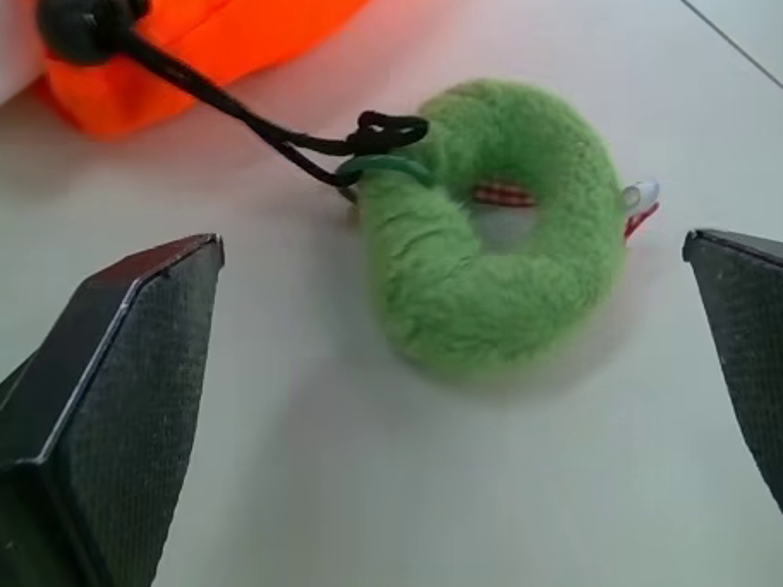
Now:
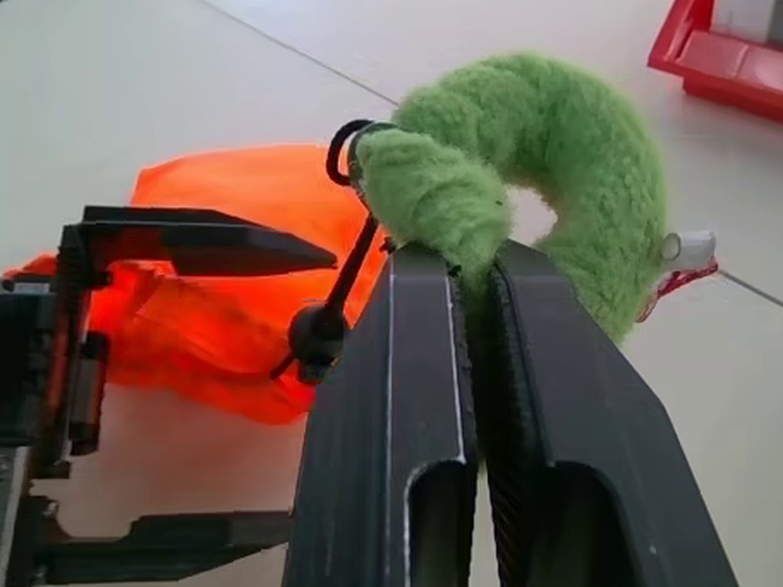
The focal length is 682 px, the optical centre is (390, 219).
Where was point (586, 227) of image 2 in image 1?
moved
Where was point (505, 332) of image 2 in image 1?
on the gripper
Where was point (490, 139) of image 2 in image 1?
moved
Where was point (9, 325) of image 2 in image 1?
out of view
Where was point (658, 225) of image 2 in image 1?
moved
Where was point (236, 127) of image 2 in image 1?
out of view
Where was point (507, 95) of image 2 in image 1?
moved
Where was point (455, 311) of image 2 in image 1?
on the gripper
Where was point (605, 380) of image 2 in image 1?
on the gripper
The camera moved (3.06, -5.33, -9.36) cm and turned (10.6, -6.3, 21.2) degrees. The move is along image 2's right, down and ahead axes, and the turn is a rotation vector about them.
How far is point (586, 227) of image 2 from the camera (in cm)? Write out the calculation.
In image 1: it moved, so can't triangulate
Depth by eye ≈ 10.5 cm
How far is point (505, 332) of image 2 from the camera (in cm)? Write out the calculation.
In image 1: it moves with the camera, so can't triangulate
Depth by eye ≈ 7.3 cm
